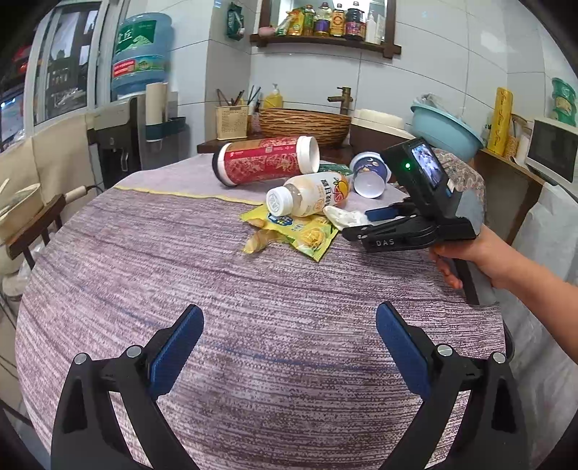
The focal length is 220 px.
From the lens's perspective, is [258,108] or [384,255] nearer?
[384,255]

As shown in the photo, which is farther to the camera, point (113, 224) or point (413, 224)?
point (113, 224)

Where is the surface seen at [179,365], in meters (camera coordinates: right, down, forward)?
(-0.048, 0.053, 0.077)

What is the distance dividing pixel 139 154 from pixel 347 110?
948 mm

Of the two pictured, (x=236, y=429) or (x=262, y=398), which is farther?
(x=262, y=398)

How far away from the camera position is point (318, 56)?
0.830m

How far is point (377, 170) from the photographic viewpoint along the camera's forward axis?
1.295 ft

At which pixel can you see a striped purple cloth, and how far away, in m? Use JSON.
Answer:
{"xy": [216, 289], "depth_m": 0.211}

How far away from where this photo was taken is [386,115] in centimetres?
56.3

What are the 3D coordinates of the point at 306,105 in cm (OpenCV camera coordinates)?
(8.4, -71.8, 100.7)

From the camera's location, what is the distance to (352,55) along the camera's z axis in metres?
0.786

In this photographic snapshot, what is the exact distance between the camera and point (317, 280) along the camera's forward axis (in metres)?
0.235

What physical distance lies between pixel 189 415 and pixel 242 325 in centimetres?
9.3

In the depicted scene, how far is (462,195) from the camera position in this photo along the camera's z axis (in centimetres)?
17.3

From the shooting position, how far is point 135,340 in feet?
0.483

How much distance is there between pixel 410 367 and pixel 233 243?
241mm

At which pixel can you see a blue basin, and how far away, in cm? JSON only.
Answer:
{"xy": [446, 131], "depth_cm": 58.1}

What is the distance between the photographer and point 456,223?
0.156m

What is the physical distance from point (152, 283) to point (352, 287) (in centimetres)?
21.7

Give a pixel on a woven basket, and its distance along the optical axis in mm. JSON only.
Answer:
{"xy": [305, 122], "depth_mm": 687}
